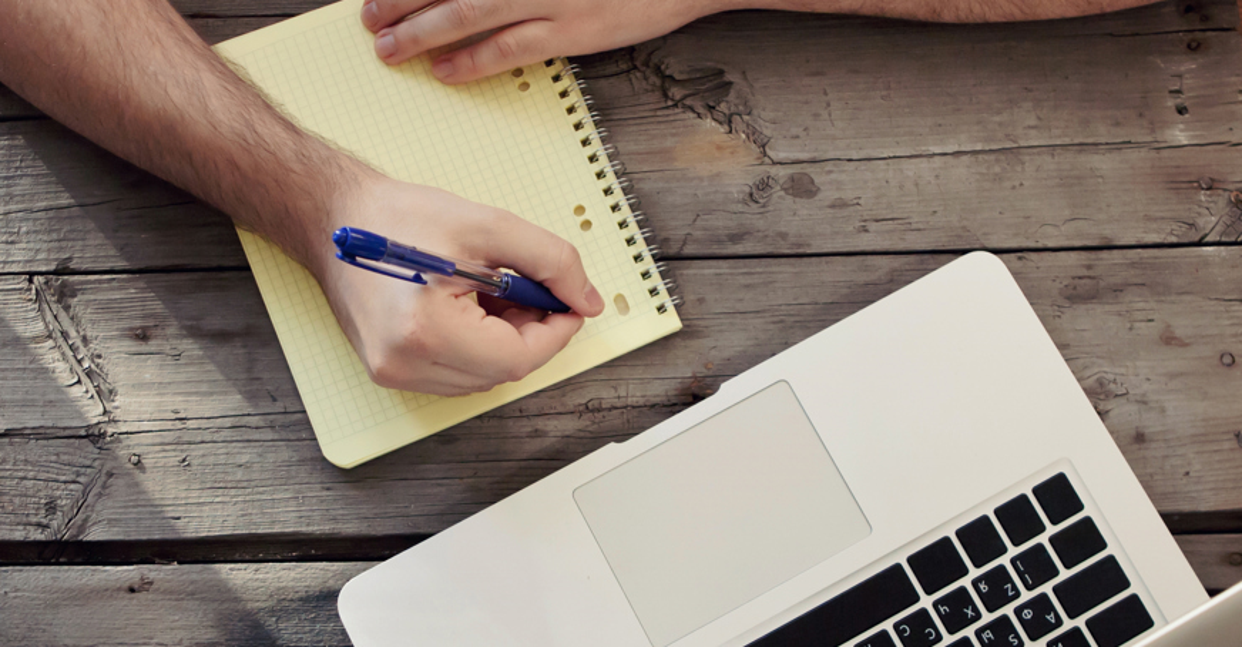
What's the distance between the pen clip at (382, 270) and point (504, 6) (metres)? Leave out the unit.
0.184

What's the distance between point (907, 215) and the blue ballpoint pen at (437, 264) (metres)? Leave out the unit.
0.272

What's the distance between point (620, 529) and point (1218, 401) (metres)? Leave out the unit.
0.344

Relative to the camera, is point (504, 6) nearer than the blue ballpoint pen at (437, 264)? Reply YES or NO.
NO

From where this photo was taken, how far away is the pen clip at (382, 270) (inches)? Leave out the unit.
15.2

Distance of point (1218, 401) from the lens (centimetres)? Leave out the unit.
50.0

